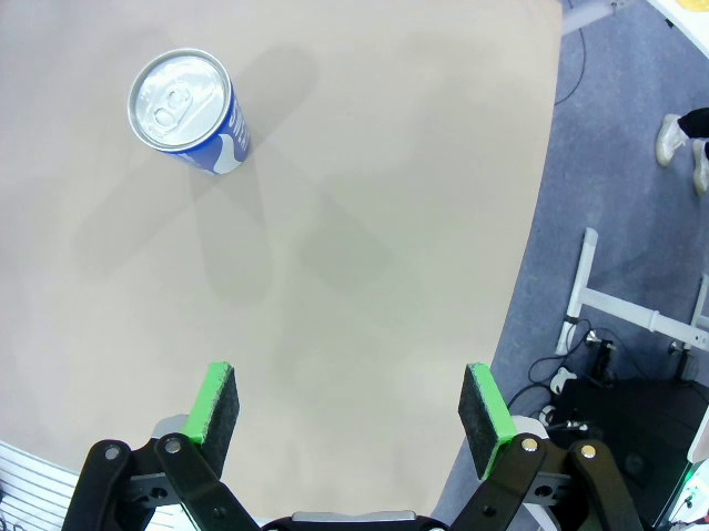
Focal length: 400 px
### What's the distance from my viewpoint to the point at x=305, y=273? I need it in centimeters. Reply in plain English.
Maybe 32.9 cm.

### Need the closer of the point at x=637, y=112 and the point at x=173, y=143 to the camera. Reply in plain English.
The closer one is the point at x=173, y=143.

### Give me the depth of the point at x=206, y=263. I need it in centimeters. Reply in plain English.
Close to 31.3 cm.

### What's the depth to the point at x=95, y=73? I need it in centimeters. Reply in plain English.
Somewhere near 27.1 cm.

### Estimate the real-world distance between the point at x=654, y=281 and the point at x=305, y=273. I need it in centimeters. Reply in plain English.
About 190.9 cm apart.

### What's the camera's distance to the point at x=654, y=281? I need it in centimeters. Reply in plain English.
153.4 cm or so.

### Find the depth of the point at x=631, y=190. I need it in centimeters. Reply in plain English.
Roughly 143.6 cm from the viewpoint.

